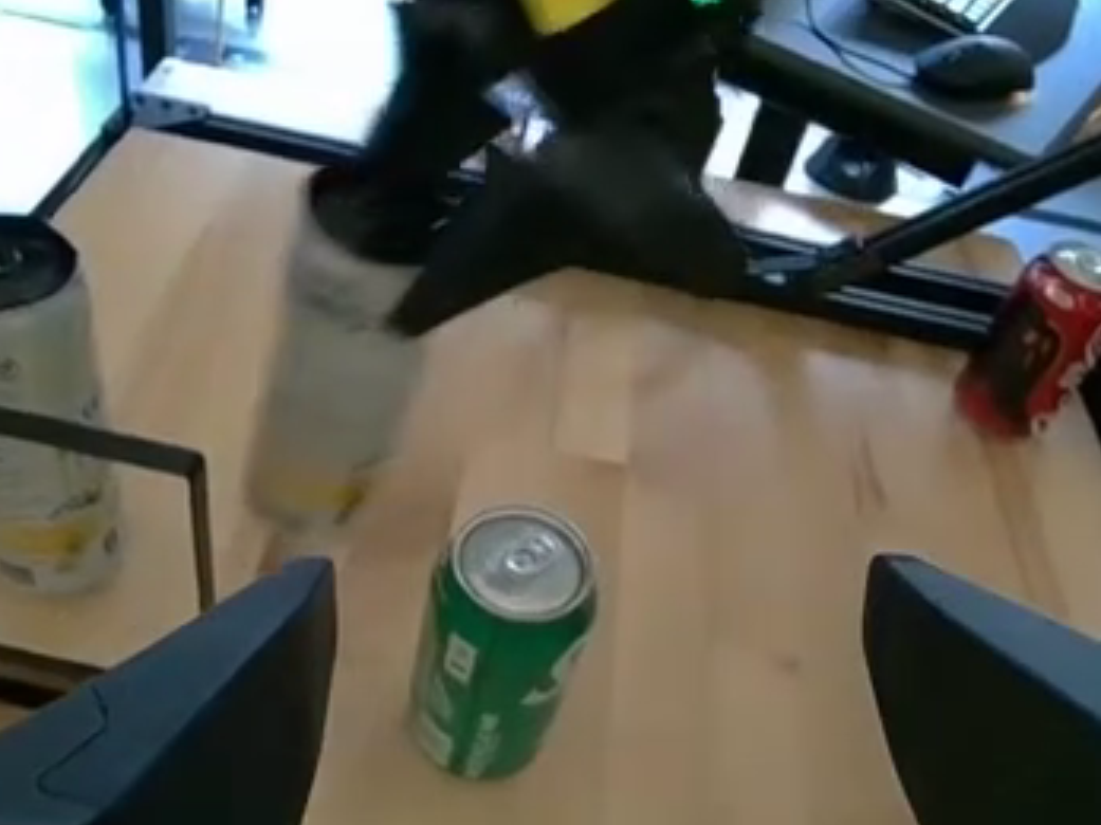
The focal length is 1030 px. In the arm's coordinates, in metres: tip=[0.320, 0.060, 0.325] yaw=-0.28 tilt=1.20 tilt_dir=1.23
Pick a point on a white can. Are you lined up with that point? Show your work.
White can: at (14, 401)
Where the gripper would land if it went straight down: below the picture
Offset right in the picture: about -0.147 m
Offset up in the picture: about 0.191 m
Picture right, in the arm's axes = (cos(yaw), sin(yaw)) = (cos(-0.28), sin(-0.28)) = (0.961, -0.276)
Picture up, in the arm's axes = (-sin(yaw), cos(yaw)) = (0.276, 0.961)
Move = offset right * picture right + offset up * picture up = -0.147 * (0.961, -0.276) + 0.191 * (0.276, 0.961) = (-0.089, 0.224) m
Target = tip + move = (0.320, 0.060) + (-0.089, 0.224) = (0.231, 0.284) m
Distance to move = sqrt((-0.089)^2 + 0.224^2) = 0.241 m
Lined up (within 0.02 m)? 0.241 >= 0.02, so no
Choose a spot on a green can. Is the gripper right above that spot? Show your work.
Green can: at (509, 642)
Where the gripper would land if it went straight down: below the picture
Offset right in the picture: about 0.031 m
Offset up in the picture: about 0.158 m
Picture right, in the arm's axes = (cos(yaw), sin(yaw)) = (cos(-0.28), sin(-0.28)) = (0.961, -0.276)
Picture up, in the arm's axes = (-sin(yaw), cos(yaw)) = (0.276, 0.961)
Move = offset right * picture right + offset up * picture up = 0.031 * (0.961, -0.276) + 0.158 * (0.276, 0.961) = (0.073, 0.143) m
Target = tip + move = (0.320, 0.060) + (0.073, 0.143) = (0.393, 0.203) m
Distance to move = sqrt(0.073^2 + 0.143^2) = 0.161 m
Lined up (within 0.02 m)? 0.161 >= 0.02, so no
